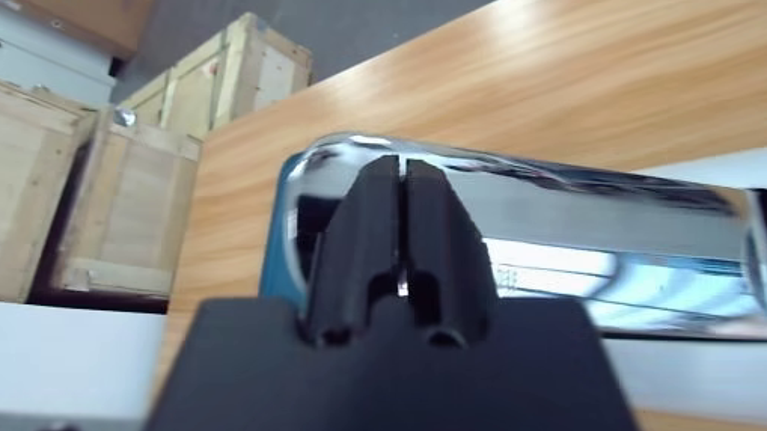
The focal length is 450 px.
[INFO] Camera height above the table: 16.1 inches.
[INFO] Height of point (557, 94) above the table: 0.0 inches.
